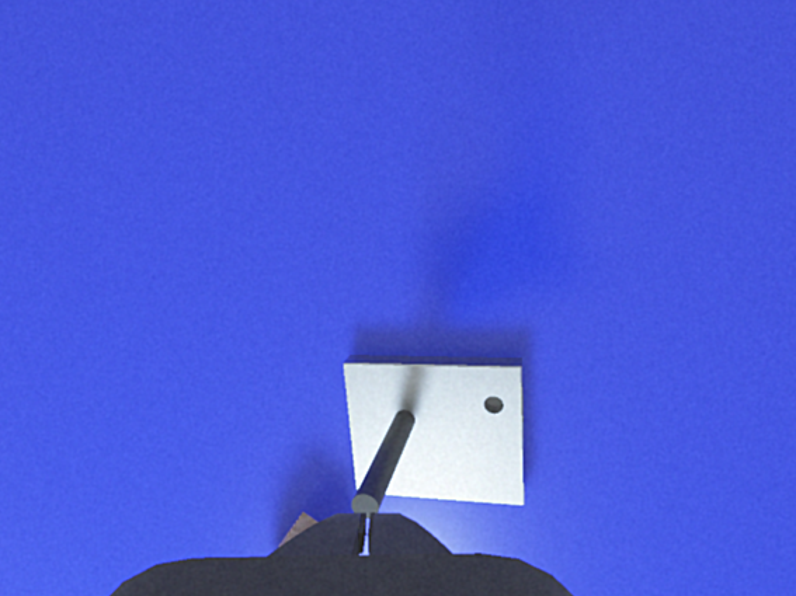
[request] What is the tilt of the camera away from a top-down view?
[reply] 21 degrees
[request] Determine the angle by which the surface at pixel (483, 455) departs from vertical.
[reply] 90 degrees
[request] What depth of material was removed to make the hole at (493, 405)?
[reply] 0.7 centimetres
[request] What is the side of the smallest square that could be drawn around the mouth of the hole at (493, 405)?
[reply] 0.8 centimetres
